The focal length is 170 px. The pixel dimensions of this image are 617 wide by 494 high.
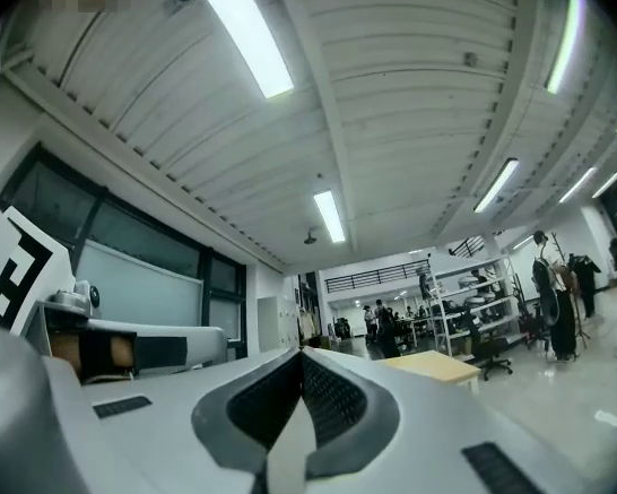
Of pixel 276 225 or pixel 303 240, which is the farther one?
pixel 303 240

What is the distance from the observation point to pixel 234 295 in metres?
2.712

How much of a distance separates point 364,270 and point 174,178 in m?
6.183

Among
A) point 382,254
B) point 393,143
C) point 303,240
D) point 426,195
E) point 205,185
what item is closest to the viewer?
point 393,143

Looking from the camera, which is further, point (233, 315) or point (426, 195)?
point (233, 315)

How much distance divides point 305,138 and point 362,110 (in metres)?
0.561

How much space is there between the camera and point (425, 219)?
9.577 feet

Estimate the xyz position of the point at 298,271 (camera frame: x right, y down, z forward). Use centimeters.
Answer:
(-23.4, 60.6, 411.5)

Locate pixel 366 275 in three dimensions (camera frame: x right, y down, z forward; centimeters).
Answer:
(221.1, 104.9, 622.9)

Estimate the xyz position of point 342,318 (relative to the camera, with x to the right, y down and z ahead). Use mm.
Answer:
(1456, 2953, 6670)

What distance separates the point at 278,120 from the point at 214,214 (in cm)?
152.9

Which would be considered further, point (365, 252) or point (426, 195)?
point (365, 252)

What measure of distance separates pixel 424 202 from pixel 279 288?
3.353 meters

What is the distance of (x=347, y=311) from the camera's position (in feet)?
22.329

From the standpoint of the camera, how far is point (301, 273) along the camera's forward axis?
161.26 inches

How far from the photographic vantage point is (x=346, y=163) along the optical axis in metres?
1.566

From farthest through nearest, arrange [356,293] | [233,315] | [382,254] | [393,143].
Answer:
1. [356,293]
2. [382,254]
3. [233,315]
4. [393,143]

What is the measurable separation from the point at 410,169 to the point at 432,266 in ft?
17.890

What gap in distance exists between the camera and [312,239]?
245.6cm

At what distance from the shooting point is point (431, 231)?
3345mm

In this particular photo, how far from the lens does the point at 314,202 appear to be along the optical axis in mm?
2321

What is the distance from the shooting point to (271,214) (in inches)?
95.68

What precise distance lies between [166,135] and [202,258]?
5.804ft
